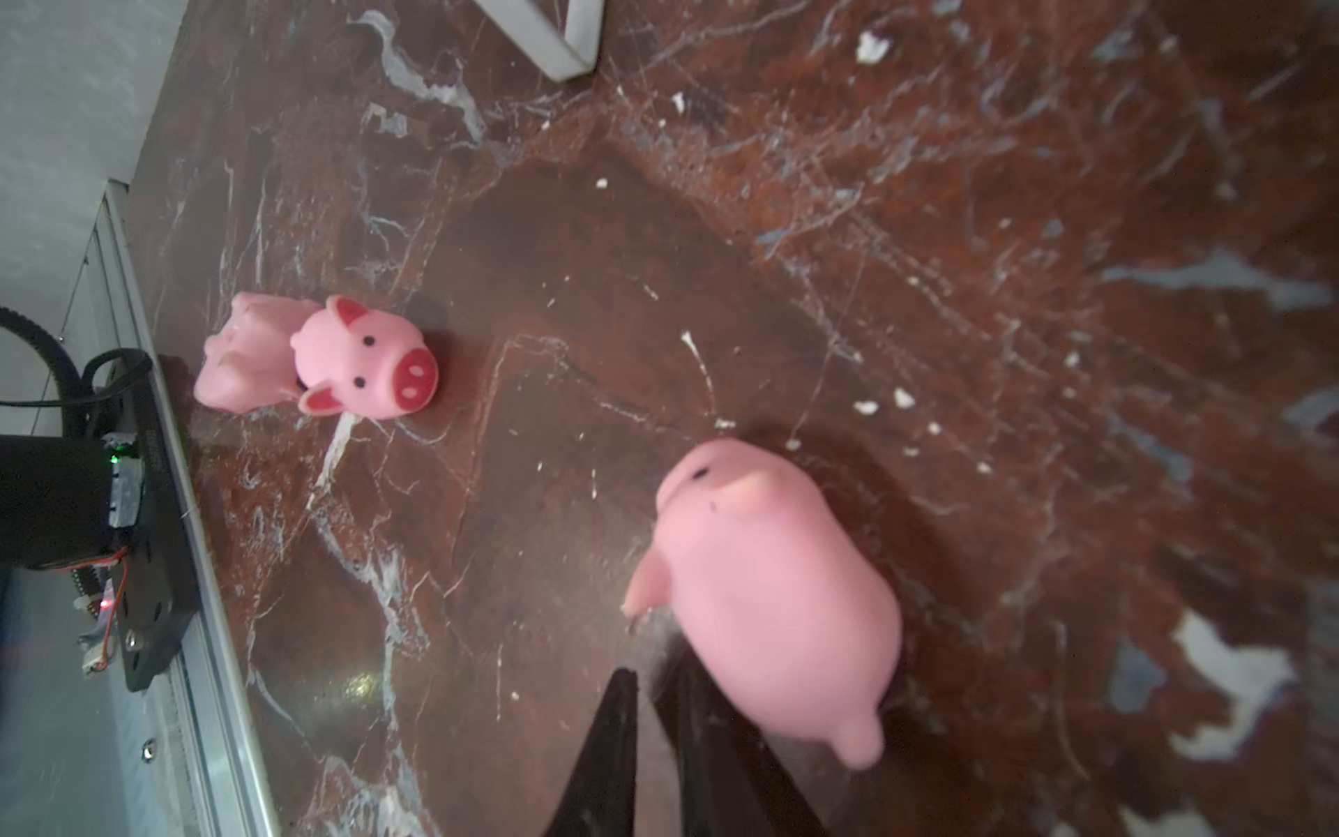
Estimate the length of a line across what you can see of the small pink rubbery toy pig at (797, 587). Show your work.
Physical size ≈ 2.9 cm
Edges: (717, 682), (844, 532)
Size in pixels = √((844 − 717)² + (682 − 532)²) = 197 px
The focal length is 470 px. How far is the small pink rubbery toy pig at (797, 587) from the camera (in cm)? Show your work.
Distance from the camera = focal length × physical size ÷ size in pixels = 470 × 2.9 ÷ 197 = 6.9 cm
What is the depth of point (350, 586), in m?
0.166
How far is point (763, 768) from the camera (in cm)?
8.8
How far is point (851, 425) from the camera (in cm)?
8.7
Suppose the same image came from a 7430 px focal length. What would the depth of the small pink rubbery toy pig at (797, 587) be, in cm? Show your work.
Distance from the camera = focal length × physical size ÷ size in pixels = 7430 × 2.9 ÷ 197 = 109.4 cm
